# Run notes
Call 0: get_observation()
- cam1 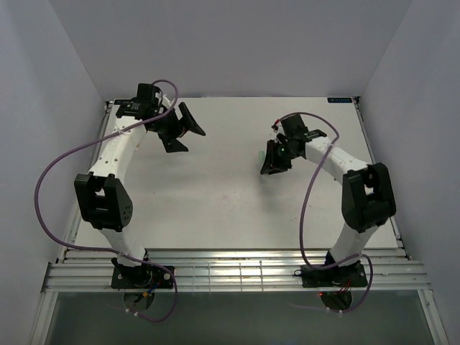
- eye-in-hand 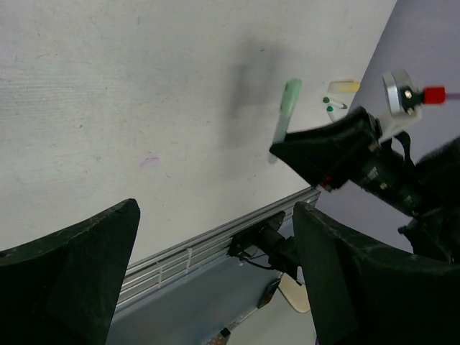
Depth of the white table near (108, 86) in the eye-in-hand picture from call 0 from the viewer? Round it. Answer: Roughly 28 centimetres
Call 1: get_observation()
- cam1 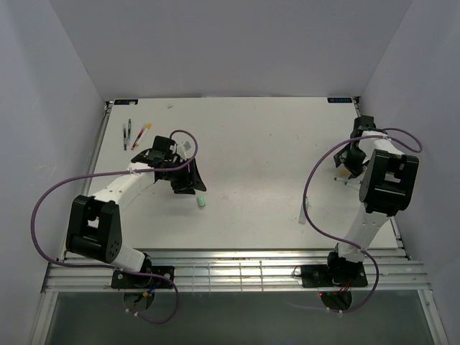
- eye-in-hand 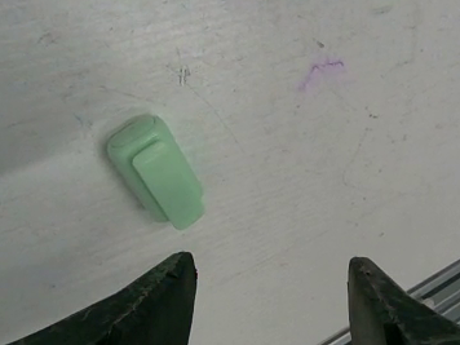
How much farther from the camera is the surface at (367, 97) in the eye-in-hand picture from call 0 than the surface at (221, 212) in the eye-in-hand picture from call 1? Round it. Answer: 49 centimetres
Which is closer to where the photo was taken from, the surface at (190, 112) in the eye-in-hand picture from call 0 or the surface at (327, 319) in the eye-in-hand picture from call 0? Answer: The surface at (327, 319) in the eye-in-hand picture from call 0
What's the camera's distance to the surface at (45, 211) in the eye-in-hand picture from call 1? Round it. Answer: Roughly 20 centimetres
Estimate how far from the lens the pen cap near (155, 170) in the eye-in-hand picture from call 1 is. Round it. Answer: Roughly 19 centimetres
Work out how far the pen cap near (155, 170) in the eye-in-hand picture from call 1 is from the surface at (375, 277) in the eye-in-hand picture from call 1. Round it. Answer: Roughly 10 centimetres
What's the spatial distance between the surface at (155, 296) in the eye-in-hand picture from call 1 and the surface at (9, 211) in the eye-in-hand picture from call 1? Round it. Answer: Roughly 10 centimetres
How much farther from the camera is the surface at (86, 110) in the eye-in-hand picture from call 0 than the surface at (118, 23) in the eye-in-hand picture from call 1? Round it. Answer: 10 centimetres
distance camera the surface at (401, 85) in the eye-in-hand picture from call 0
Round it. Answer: Roughly 29 centimetres
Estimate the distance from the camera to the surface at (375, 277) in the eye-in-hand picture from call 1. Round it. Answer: Roughly 12 centimetres
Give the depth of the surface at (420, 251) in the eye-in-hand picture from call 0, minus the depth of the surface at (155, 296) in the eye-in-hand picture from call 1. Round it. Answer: 23 centimetres
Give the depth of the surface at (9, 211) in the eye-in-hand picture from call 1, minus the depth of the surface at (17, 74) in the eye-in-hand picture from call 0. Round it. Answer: -4 centimetres
